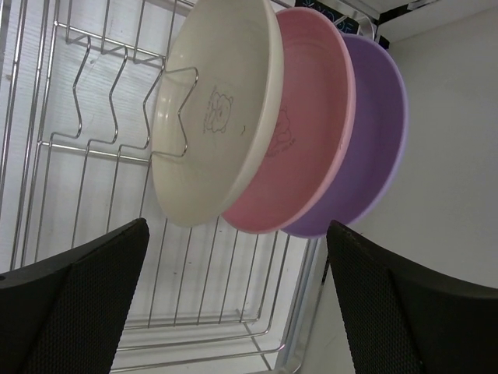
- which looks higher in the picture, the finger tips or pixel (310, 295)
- the finger tips
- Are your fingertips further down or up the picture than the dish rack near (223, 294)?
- up
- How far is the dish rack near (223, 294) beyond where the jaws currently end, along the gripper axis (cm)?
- 7.4 centimetres
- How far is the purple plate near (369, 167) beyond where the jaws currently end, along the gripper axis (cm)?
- 9.3 centimetres
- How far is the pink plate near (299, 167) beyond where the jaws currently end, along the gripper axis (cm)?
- 9.4 centimetres
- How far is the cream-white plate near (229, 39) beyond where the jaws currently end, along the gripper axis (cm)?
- 16.8 centimetres
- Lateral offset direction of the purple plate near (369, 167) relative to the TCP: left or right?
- right
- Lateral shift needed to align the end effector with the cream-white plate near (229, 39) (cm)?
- 1.1 centimetres left
